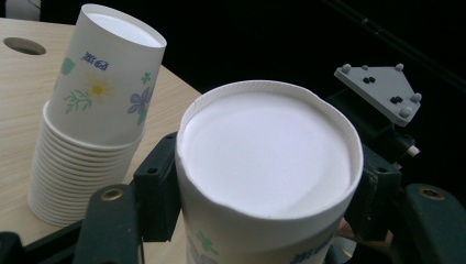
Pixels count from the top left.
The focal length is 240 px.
1. If the paper cup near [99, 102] and the cup itself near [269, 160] swapped places, would the paper cup end up closer to the camera than it is now?
yes
2. Treating the image as a 2D array with row 0 at the bottom, is the paper cup in a lower-numbered row than the cup itself?
no
3. Would the paper cup have to shift right in the image to move horizontally toward the cup itself?
yes
4. If a curtain were drawn across the photo starting from the left edge, would the paper cup be hidden before the centre is?
yes
